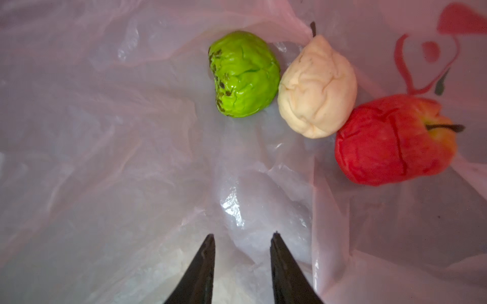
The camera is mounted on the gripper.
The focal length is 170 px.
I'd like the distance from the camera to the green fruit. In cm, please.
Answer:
15.5
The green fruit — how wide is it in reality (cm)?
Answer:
6.5
